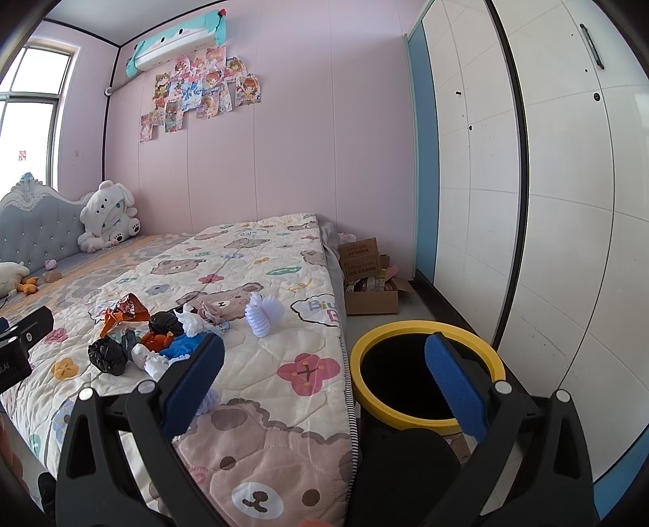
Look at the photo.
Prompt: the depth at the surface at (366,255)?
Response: about 164.6cm

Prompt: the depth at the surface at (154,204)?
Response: about 180.7cm

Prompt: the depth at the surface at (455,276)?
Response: about 121.5cm

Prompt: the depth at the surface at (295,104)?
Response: about 156.8cm

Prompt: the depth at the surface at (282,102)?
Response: about 156.5cm

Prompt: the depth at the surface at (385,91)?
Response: about 150.8cm

